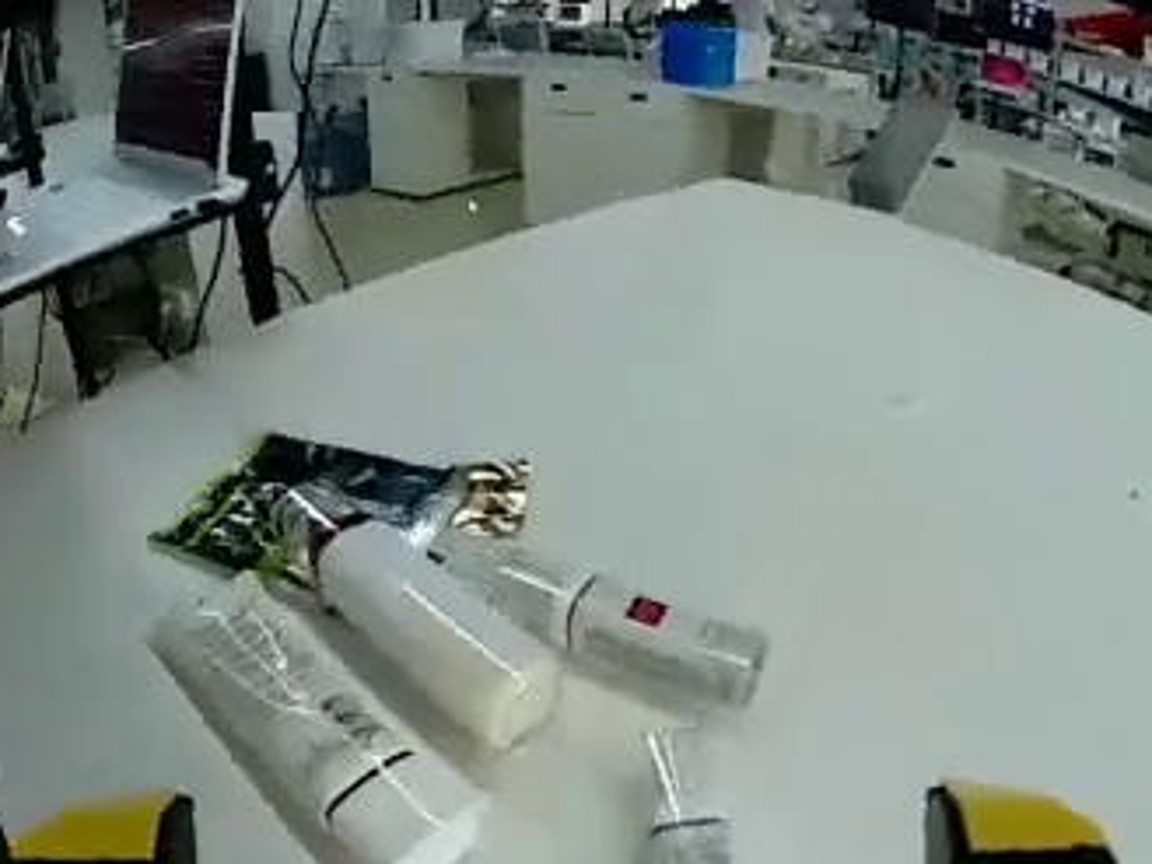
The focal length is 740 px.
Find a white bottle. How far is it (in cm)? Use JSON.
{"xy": [435, 631], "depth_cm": 28.2}
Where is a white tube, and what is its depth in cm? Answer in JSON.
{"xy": [313, 739], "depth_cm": 24.5}
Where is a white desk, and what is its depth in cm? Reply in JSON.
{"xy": [1129, 652], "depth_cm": 30.1}
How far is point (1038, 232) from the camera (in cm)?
338.5
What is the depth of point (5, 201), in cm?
59.1
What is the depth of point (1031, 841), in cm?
7.8
